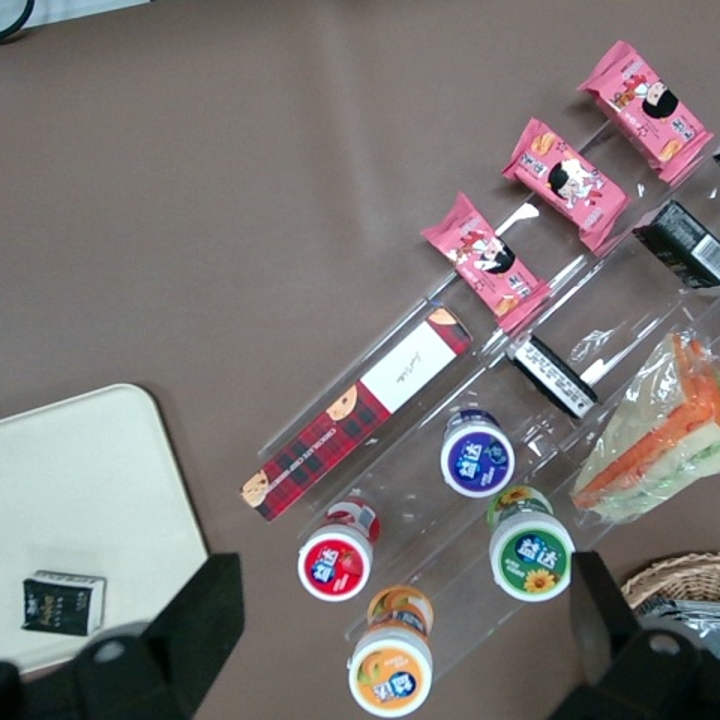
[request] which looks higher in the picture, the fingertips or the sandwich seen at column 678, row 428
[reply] The sandwich seen at column 678, row 428 is higher in the picture.
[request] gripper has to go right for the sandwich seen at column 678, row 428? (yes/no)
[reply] yes
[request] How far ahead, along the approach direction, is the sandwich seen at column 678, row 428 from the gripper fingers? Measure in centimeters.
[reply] Around 20.1 centimeters forward.
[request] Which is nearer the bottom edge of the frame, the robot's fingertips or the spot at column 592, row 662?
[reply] The spot at column 592, row 662 is nearer the bottom of the frame than the robot's fingertips.
